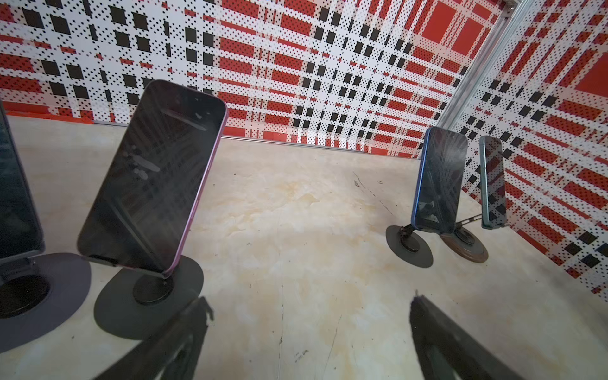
[request] right of the claw: the purple-edged phone located at <136, 227>?
[reply] No.
[request] right of the claw: the black phone located at <444, 147>?
[reply] Yes.
[request] right of the claw: the dark grey metal stand located at <140, 300>?
[reply] No.
[request] Along the tool's pointing axis, how far past the tip is the dark grey metal stand located at <140, 300> (inches)?
[reply] For the fingertips to be even with the dark grey metal stand located at <140, 300>, the arm must advance 2.9in.
[request] Estimate depth: the purple-edged phone located at <136, 227>. (in inches)
[reply] The purple-edged phone located at <136, 227> lies at roughly 6.5in from the camera.
